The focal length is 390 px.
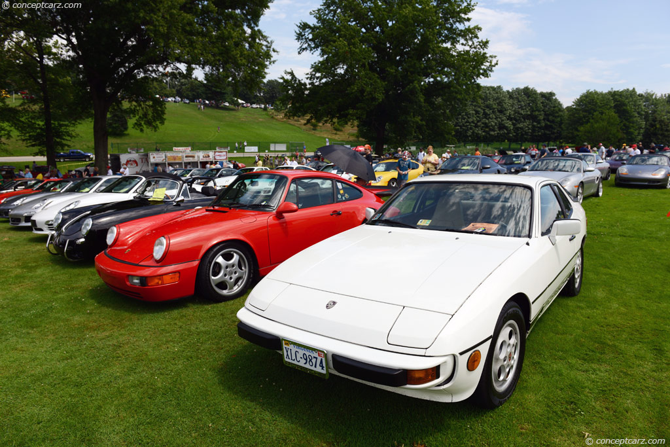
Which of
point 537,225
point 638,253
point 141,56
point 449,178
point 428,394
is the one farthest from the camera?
point 141,56

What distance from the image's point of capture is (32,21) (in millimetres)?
16578

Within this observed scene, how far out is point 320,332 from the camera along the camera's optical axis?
233cm

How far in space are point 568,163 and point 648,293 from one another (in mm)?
8566

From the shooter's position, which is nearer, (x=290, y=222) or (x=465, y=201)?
(x=465, y=201)

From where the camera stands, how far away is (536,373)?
117 inches

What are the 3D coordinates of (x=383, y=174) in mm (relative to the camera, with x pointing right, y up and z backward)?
(1702, 1736, -13977)

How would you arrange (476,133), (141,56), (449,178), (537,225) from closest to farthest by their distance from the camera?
(537,225)
(449,178)
(141,56)
(476,133)

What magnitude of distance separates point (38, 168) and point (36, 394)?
2784 cm

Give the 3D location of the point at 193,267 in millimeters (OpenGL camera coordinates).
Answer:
(-1528, -473, -4262)

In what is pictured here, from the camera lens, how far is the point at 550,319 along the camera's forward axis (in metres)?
3.92

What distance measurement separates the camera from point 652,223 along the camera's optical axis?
27.3 feet

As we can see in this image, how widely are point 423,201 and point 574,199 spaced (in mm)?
2181

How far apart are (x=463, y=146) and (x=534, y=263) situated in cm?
5136

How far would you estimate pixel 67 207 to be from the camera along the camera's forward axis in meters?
8.23

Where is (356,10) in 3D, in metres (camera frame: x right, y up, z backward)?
(1.68, 16.78, -31.17)

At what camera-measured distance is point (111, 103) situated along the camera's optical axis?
70.2 feet

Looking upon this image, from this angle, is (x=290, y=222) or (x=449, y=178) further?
(x=290, y=222)

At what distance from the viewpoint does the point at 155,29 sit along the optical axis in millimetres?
16953

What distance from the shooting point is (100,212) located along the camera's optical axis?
22.0 ft

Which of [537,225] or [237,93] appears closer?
[537,225]

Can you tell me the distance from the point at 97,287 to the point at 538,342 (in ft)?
17.3

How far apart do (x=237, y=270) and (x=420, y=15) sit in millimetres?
30663
